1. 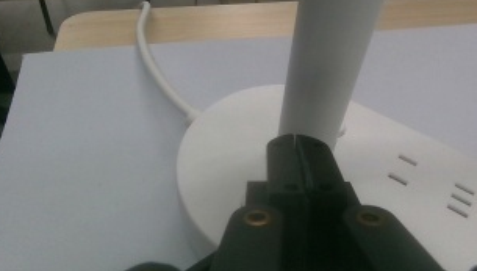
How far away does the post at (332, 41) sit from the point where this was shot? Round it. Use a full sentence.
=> The post at (332, 41) appears at a camera distance of 9 cm.
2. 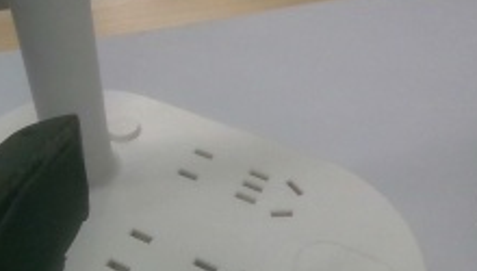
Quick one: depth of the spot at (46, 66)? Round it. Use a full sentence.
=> The spot at (46, 66) appears at a camera distance of 14 cm.
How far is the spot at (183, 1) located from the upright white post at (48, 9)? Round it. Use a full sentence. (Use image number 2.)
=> A straight line from the spot at (183, 1) to the upright white post at (48, 9) would be 28 cm long.
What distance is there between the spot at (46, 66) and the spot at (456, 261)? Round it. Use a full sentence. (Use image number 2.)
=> The spot at (46, 66) and the spot at (456, 261) are 17 cm apart.
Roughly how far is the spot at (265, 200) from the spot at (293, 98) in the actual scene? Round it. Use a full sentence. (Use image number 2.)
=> Between the spot at (265, 200) and the spot at (293, 98), the distance is 11 cm.
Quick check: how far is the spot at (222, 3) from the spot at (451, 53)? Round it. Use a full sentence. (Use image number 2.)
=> Taking depth into account, the spot at (222, 3) and the spot at (451, 53) are 19 cm apart.
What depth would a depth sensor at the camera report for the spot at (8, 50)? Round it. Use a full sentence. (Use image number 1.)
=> The range from the camera to the spot at (8, 50) is 134 cm.
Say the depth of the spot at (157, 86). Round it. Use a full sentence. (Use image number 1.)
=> The z-distance from the camera to the spot at (157, 86) is 22 cm.
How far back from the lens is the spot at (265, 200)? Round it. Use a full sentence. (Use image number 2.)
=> From where the picture was taken, the spot at (265, 200) is about 17 cm away.
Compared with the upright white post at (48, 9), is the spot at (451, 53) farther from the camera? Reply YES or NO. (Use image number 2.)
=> YES
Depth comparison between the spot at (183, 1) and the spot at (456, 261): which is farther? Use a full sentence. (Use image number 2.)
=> Checking the spot at (183, 1) against the spot at (456, 261), the farther from the camera turns out to be the spot at (183, 1).
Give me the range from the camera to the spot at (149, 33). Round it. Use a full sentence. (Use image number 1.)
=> The photo places the spot at (149, 33) at a depth of 30 cm.
